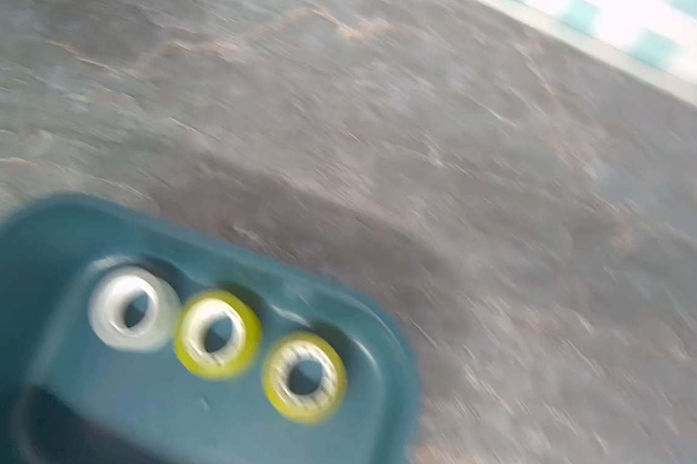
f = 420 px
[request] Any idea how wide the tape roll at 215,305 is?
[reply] approximately 0.050 m
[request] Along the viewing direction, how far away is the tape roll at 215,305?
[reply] approximately 0.258 m
